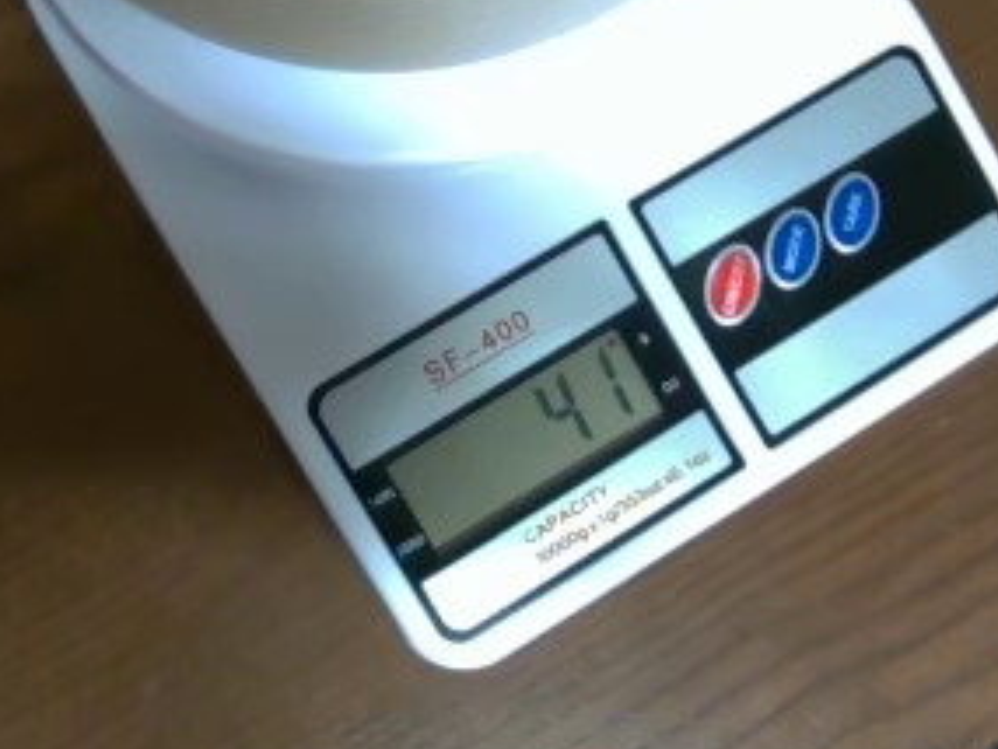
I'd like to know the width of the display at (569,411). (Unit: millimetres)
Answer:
19 millimetres
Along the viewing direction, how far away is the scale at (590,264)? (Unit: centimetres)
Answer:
21.7 centimetres
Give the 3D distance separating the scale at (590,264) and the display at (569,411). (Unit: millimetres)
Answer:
28 millimetres
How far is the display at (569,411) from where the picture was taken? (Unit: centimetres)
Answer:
21.6 centimetres
